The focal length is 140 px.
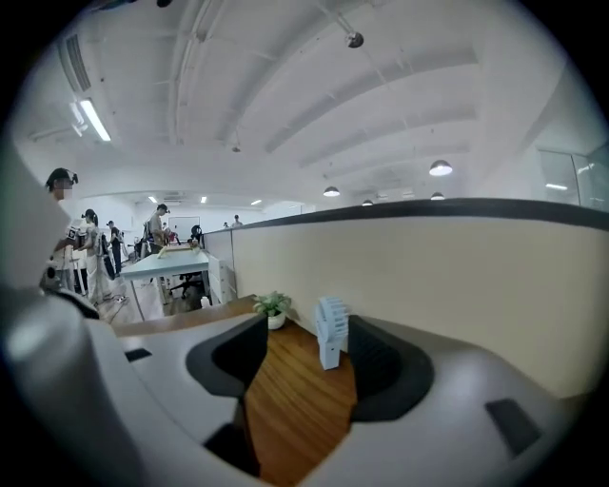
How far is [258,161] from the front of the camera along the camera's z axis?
3856 mm

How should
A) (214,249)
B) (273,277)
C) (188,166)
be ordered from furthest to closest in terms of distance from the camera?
(188,166) → (214,249) → (273,277)

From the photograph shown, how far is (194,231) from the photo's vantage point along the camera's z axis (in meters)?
2.011

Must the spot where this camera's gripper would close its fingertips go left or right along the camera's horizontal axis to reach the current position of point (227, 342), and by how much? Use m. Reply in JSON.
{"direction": "left", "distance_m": 0.029}

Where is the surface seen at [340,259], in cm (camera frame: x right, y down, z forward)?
(5.8, 2.6, 23.9)

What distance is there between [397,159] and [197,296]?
5869 mm

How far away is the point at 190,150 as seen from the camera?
8.790 feet

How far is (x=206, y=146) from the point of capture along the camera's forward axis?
113.17 inches

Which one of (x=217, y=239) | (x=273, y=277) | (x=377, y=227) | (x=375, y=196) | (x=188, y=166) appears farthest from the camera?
(x=375, y=196)

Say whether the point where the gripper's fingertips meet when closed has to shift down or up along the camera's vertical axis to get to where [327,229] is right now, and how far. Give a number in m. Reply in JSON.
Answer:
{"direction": "up", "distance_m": 0.079}

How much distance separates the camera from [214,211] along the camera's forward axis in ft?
13.606

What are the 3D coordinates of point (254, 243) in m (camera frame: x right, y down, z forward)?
(-0.182, -0.001, 0.488)

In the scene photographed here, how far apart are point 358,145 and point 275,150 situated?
240.2 cm

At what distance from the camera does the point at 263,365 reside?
21.1 cm

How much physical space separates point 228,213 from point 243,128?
8.685 feet

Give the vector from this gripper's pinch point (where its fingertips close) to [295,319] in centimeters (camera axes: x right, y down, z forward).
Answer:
(-2.1, 14.2, 24.2)

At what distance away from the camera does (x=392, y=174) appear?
4.179 metres

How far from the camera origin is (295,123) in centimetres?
280.3

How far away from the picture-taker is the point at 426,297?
0.145 m

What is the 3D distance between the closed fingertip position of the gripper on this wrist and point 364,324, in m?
0.052

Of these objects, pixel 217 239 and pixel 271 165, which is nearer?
pixel 217 239

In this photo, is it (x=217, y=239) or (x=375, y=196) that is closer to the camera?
(x=217, y=239)

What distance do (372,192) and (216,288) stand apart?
5885 millimetres

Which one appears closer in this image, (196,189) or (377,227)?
(377,227)

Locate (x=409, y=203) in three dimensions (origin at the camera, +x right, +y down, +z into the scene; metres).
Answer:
(0.134, -0.054, 0.159)

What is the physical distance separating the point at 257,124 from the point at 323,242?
3868 millimetres

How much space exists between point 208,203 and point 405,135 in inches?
233.47
